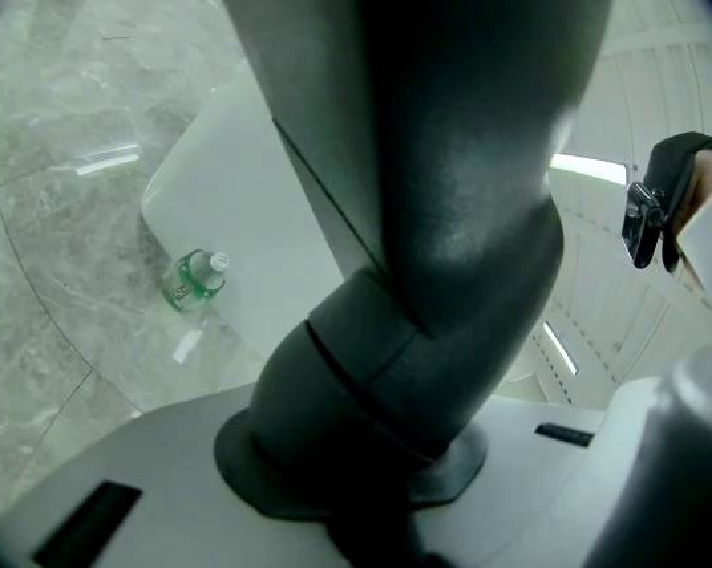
Tell me which of point (282, 270) and point (255, 141) sits nearer to the lens.
point (255, 141)
Tell me which of point (221, 323) and point (299, 278) sits nearer to the lens.
point (299, 278)
Tell me which of point (246, 224) and point (249, 112) sits nearer to the lens.
point (249, 112)
Say how far point (221, 323) is from point (299, 278). Answer in cm.
28.2
Checking: how far is point (259, 288) from my camera right now in cm?
42.2
how far apart point (249, 112) and point (246, 224)
Answer in cm.
19.8
What distance separates point (255, 141) from point (282, 270) in cm?
23.9
